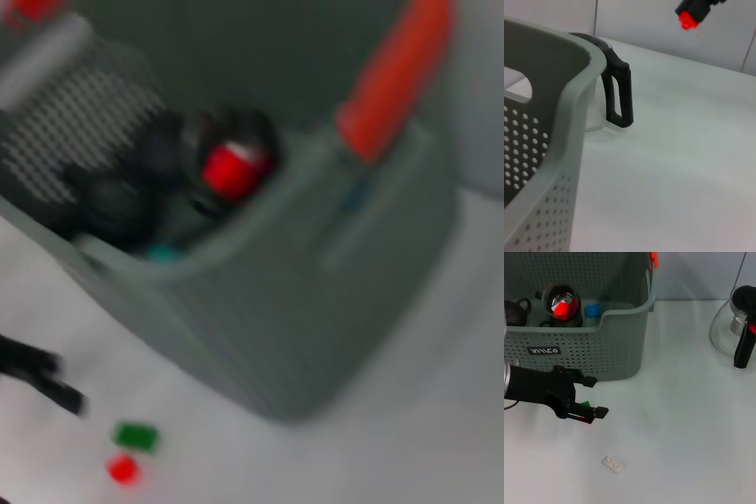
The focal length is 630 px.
depth of the green block near (134, 436)
A. 0.47m B. 0.31m C. 0.21m
A. 0.47m

Which sits further from the lens, the spot at (26, 292) or the bin near (290, 316)?
A. the bin near (290, 316) B. the spot at (26, 292)
B. the spot at (26, 292)

Please tell me the depth of the spot at (166, 359) as seen from the camera.
A. 0.24m B. 0.51m C. 2.33m D. 1.08m
B. 0.51m

I'd like the distance from the camera to the spot at (344, 80).
A. 0.34m B. 0.50m C. 0.23m D. 0.15m
B. 0.50m

How far is the spot at (467, 427) from me, looking through this camera?
A. 0.26m B. 0.39m C. 0.17m
B. 0.39m

